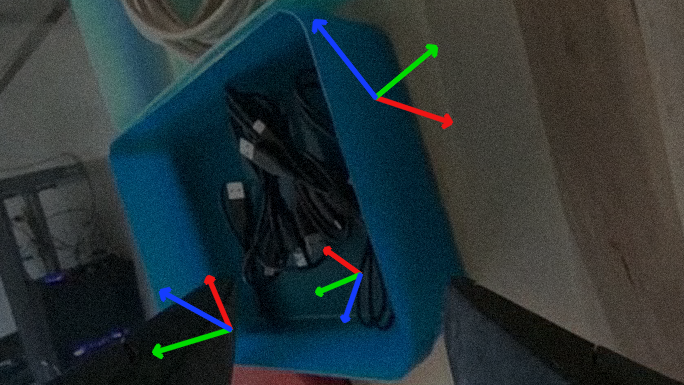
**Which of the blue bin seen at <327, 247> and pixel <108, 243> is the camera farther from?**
pixel <108, 243>

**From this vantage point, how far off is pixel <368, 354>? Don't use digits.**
twenty-nine centimetres

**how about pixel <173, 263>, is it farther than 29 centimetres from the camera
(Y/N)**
Y

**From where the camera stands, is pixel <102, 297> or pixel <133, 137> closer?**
pixel <133, 137>

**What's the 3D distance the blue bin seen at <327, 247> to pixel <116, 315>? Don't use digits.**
two hundred sixty-six centimetres

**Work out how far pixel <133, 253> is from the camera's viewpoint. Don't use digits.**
two hundred sixty-five centimetres

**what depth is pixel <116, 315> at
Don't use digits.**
two hundred sixty-five centimetres

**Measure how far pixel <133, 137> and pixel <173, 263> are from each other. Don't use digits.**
eleven centimetres

